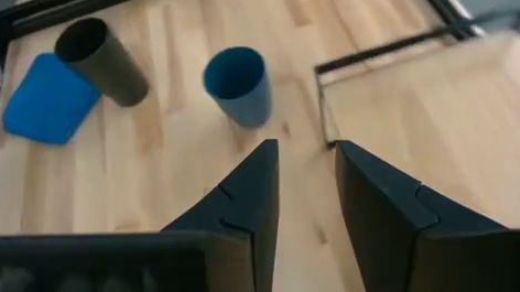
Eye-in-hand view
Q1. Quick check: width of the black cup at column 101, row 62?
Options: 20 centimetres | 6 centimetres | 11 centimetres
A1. 6 centimetres

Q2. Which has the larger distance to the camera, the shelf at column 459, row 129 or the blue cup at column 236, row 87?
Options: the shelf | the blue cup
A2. the blue cup

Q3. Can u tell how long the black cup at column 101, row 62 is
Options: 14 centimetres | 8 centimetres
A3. 14 centimetres

